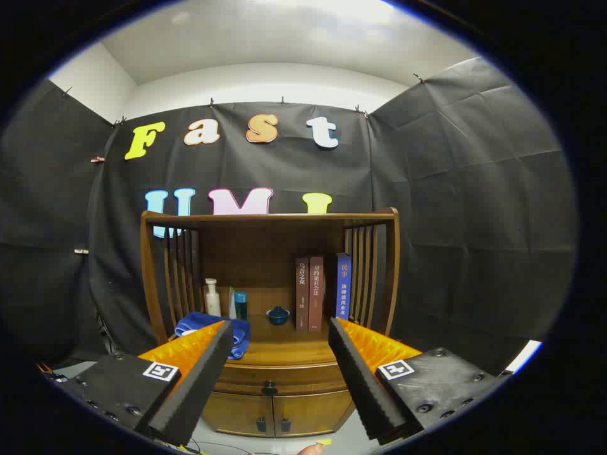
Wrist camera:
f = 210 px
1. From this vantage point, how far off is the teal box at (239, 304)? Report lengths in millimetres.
Looks like 556 millimetres.
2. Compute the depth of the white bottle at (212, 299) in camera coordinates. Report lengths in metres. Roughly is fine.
The camera is 0.55 metres from the white bottle at (212, 299).
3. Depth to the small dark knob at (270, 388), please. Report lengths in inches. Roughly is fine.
Estimated at 14 inches.
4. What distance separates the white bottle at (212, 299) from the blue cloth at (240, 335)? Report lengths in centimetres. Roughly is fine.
~19 centimetres
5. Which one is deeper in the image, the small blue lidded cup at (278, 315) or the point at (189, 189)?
The point at (189, 189), it's more distant.
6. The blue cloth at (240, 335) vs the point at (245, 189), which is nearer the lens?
The blue cloth at (240, 335), it seems.
